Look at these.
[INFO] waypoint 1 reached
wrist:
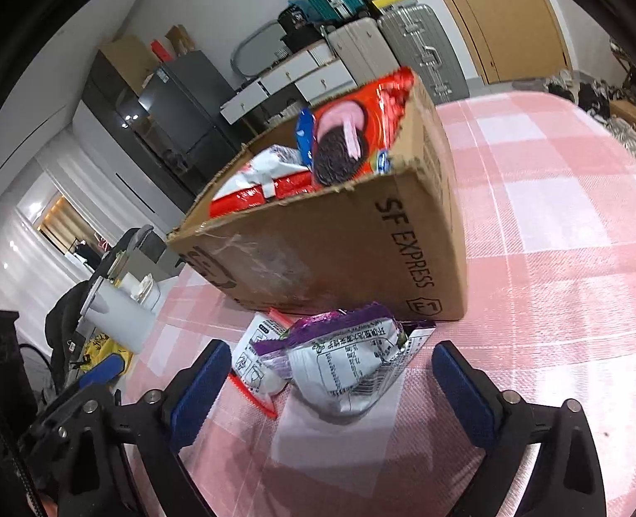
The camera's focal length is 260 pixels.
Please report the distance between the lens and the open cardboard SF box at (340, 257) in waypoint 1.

12 centimetres

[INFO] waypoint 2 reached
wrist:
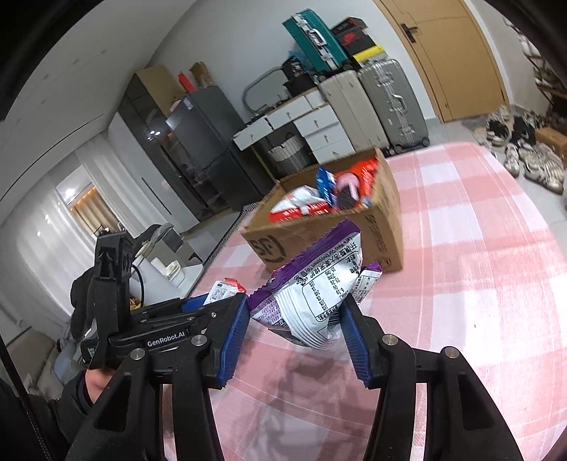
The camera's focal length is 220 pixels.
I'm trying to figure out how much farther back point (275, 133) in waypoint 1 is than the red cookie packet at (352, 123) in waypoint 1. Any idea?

16 centimetres

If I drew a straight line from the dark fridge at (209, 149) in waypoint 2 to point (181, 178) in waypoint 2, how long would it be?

88 centimetres

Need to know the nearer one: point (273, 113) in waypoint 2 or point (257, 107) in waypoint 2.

Point (273, 113) in waypoint 2

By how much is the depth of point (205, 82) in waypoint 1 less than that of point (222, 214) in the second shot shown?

137 centimetres

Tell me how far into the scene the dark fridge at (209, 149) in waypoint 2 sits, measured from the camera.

237 centimetres

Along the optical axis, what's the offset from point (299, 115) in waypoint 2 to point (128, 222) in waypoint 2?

120 centimetres

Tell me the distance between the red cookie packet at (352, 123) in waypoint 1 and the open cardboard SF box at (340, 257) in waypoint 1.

7 centimetres

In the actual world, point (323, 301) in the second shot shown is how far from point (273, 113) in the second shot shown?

231 centimetres

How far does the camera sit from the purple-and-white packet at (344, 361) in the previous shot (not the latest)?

10 centimetres

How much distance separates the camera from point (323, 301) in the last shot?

11 centimetres

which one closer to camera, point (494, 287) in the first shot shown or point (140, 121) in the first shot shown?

Point (494, 287) in the first shot shown

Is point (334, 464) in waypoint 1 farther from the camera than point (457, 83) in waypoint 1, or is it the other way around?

Point (457, 83) in waypoint 1

